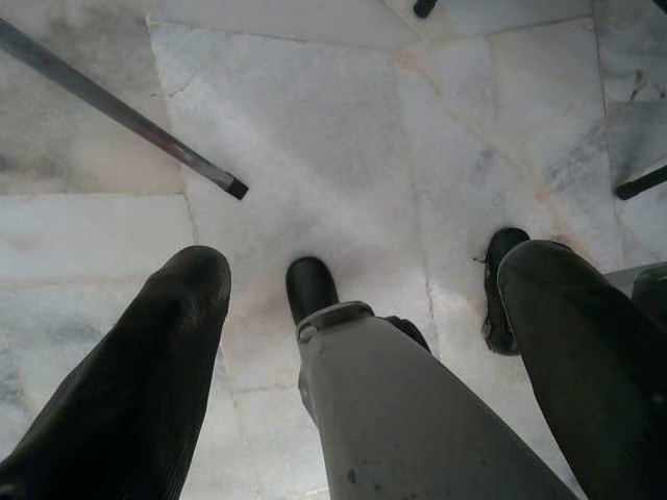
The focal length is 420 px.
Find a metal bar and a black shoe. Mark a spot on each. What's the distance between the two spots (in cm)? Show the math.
Metal bar: pixel (17, 44), depth ≈ 31.8 cm
Black shoe: pixel (309, 280), depth ≈ 56.7 cm
Difference in the image plane ≈ 28.8 cm
Depth difference = 56.7 - 31.8 = 24.9 cm
Total distance = √(difference in the image plane² + depth difference²) = √(28.8² + 24.9²) = 38.1 cm
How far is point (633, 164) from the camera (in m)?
0.619
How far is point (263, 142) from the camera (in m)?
0.562
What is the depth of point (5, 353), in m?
0.555
